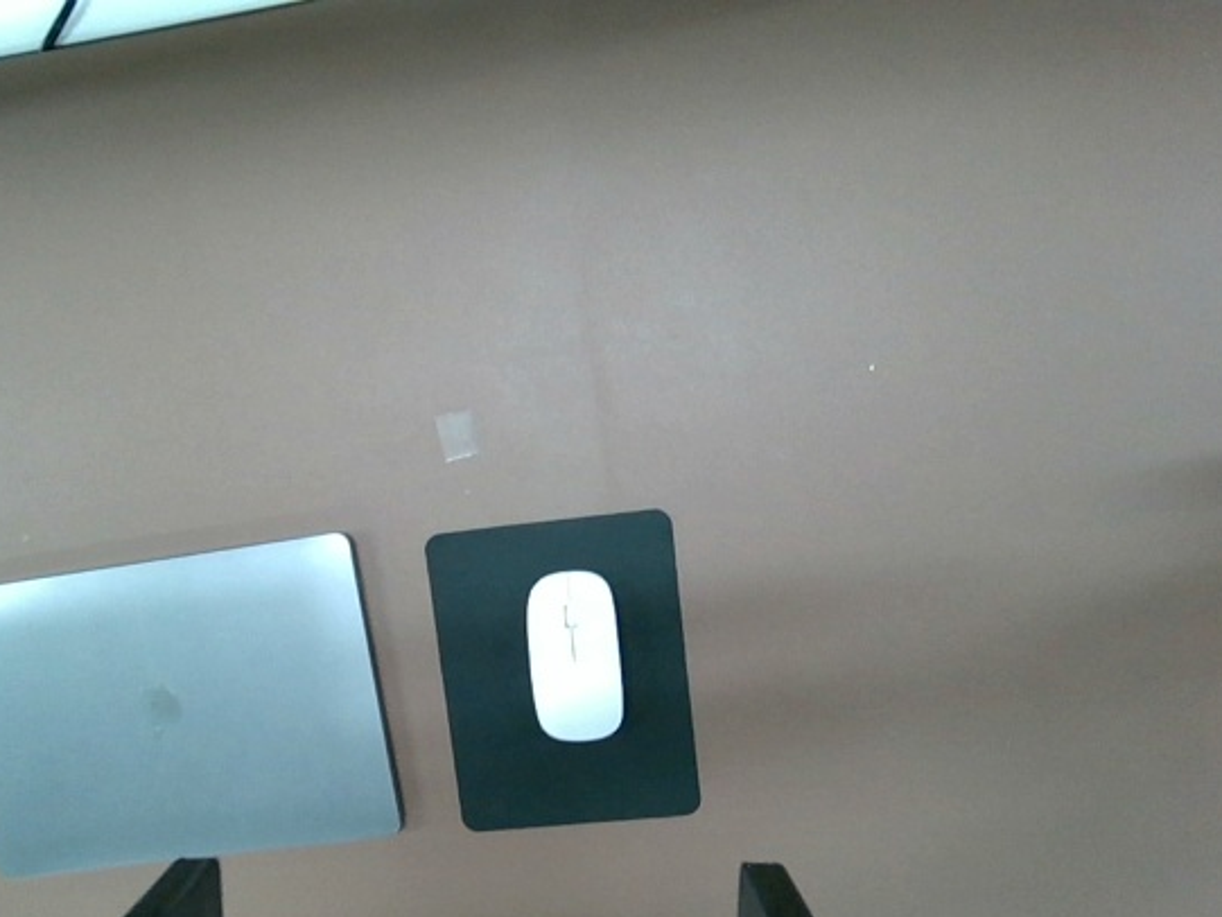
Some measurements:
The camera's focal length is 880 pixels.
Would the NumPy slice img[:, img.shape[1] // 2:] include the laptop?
no

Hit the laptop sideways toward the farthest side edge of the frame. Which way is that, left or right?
right

